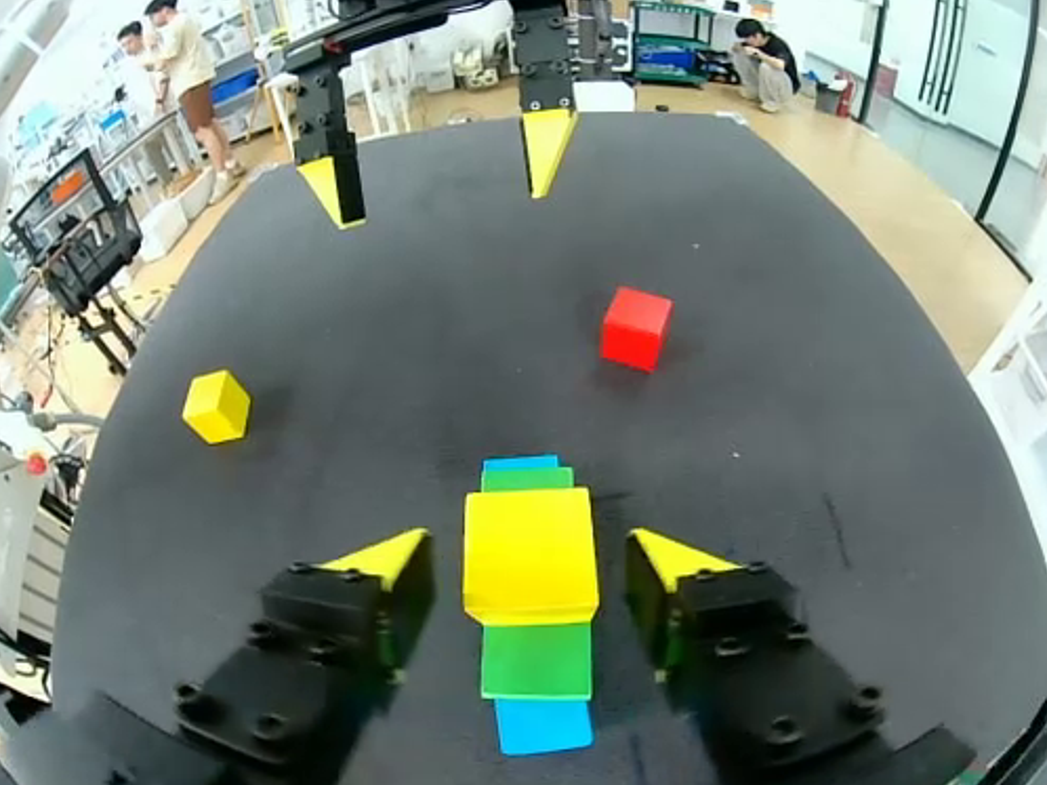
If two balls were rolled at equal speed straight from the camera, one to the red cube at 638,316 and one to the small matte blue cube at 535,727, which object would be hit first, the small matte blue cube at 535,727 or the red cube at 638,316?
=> The small matte blue cube
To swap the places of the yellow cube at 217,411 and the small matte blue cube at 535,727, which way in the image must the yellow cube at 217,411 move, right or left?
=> Right
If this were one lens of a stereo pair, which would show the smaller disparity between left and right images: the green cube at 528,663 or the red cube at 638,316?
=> The red cube
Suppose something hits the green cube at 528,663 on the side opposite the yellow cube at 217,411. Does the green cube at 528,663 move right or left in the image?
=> Left
